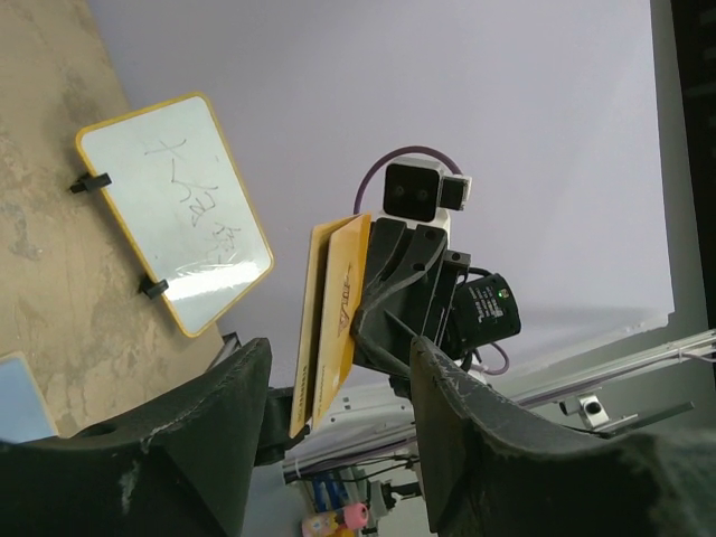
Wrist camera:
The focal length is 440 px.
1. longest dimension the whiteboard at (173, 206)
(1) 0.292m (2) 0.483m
1
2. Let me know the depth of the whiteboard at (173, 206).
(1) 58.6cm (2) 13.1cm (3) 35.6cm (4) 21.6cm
1
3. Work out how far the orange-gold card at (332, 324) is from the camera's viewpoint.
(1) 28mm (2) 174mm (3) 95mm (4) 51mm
2
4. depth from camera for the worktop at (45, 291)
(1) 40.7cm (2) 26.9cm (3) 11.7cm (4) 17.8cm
1
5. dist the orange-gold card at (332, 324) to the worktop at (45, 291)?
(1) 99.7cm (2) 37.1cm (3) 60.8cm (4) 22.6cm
2
